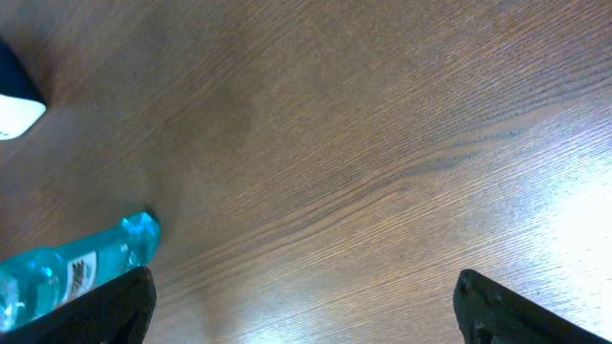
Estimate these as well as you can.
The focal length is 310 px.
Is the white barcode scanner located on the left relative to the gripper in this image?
yes
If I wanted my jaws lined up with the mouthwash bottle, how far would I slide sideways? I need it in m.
left 0.212 meters
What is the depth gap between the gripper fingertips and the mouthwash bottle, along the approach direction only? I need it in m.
approx. 0.126 meters
